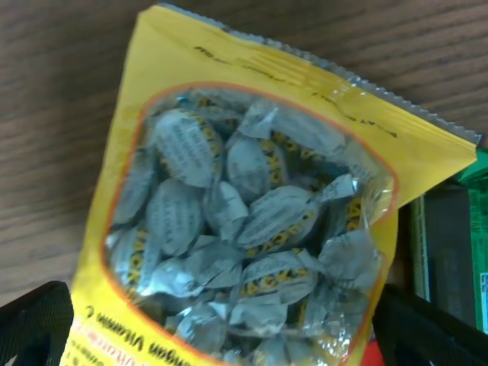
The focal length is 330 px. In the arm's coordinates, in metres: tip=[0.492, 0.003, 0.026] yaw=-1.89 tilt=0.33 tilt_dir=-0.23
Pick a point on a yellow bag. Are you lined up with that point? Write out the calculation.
Yellow bag: at (247, 203)
Where the gripper would land: (216, 293)
Offset right in the picture ≈ 0.009 m
Offset up in the picture ≈ 0.027 m
Picture right, in the arm's axes = (cos(yaw), sin(yaw)) = (cos(-1.89), sin(-1.89)) = (-0.314, -0.949)
Picture up, in the arm's axes = (-sin(yaw), cos(yaw)) = (0.949, -0.314)
Move = offset right * picture right + offset up * picture up = 0.009 * (-0.314, -0.949) + 0.027 * (0.949, -0.314) = (0.023, -0.017) m
Goal = tip + move = (0.492, 0.003) + (0.023, -0.017) = (0.515, -0.014) m
Distance to move = sqrt(0.023^2 + (-0.017)^2) = 0.029 m
Lined up (within 0.02 m)? 0.029 >= 0.02, so no
